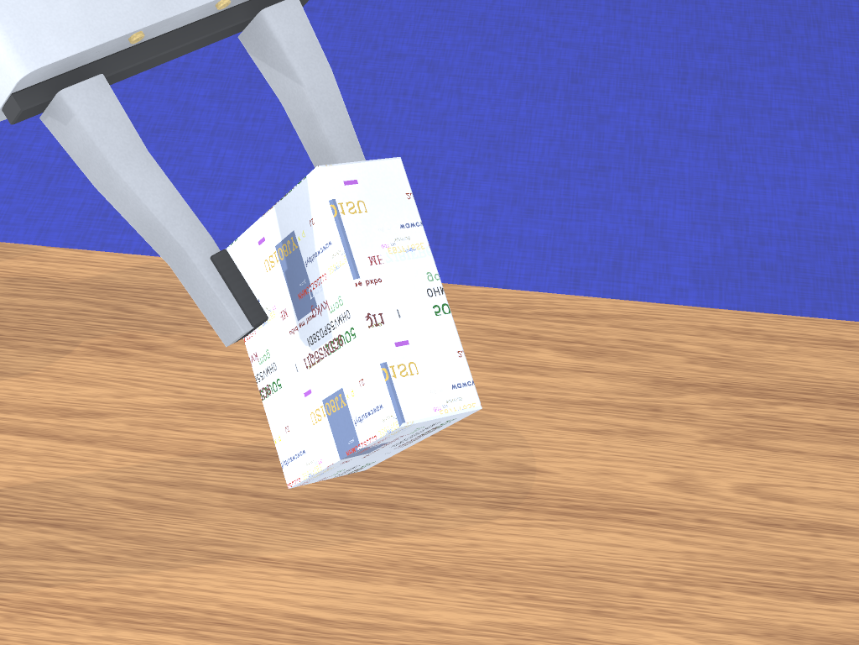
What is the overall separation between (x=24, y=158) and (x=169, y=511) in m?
1.54

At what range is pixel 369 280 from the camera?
0.46 m

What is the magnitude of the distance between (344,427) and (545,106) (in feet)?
6.54

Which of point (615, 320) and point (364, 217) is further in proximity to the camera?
point (615, 320)

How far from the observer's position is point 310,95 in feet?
1.66

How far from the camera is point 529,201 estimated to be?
7.386 feet

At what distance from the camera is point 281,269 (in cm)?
48.9

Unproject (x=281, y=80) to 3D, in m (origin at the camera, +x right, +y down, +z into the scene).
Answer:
(-0.048, -0.079, 0.513)

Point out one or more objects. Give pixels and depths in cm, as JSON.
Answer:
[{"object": "box", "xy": [351, 322], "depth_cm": 46.0}]

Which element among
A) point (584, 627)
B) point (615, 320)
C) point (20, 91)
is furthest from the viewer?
point (615, 320)

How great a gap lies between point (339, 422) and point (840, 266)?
1.78 m

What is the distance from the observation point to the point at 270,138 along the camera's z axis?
2.35 meters

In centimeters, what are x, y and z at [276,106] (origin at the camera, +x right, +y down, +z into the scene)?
(-23.4, -33.0, 241.3)

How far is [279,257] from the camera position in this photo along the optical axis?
489 mm

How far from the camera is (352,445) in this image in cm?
47.0

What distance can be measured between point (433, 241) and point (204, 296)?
171.8cm

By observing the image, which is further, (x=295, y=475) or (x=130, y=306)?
(x=130, y=306)

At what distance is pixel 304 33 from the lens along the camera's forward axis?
1.677 feet
